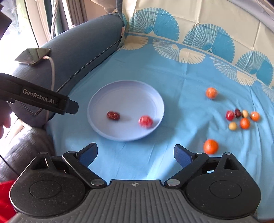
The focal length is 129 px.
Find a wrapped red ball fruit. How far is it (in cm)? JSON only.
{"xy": [145, 121], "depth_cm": 28.9}
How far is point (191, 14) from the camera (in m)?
0.406
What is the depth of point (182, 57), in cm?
50.0
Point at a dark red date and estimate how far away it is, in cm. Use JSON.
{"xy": [113, 115], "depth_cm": 30.9}
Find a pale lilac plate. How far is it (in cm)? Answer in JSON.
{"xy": [126, 96], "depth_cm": 36.0}
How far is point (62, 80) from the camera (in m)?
0.337
